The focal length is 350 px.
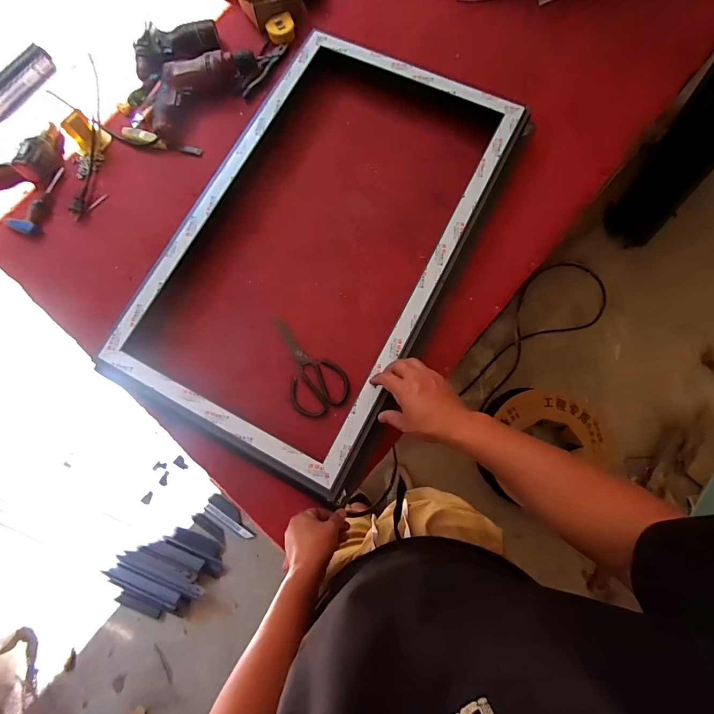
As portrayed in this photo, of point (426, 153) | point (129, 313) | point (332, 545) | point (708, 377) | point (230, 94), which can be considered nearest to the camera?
point (332, 545)

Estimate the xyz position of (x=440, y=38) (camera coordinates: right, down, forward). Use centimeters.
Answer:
(22.8, -87.1, 96.3)

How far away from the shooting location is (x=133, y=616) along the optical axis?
1377mm

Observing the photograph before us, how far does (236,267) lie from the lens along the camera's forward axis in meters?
0.758

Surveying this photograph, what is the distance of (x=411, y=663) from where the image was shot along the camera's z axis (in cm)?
28.7

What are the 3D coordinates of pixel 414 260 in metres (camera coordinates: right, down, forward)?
(0.122, -0.205, 0.751)

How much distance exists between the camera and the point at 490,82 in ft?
3.058

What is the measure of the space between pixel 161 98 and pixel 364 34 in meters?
0.568

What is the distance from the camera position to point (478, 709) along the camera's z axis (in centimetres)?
23.5

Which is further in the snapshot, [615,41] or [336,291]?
[615,41]

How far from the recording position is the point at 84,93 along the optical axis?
2.991 ft

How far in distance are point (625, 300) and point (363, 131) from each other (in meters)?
1.544

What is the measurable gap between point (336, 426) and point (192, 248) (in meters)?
0.469

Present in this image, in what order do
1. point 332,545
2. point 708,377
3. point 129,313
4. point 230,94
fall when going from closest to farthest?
point 332,545
point 129,313
point 230,94
point 708,377

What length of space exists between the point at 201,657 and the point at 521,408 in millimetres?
1547

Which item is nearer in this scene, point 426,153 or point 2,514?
point 426,153

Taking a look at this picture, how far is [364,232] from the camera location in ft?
2.548

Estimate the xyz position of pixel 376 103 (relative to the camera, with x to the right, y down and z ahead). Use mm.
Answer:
(43, -570, 791)

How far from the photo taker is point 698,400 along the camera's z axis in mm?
1542

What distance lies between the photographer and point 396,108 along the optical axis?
2.582 feet

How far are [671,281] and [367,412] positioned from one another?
180.7 centimetres

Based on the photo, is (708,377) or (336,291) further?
(708,377)

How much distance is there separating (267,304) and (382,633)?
0.618 metres
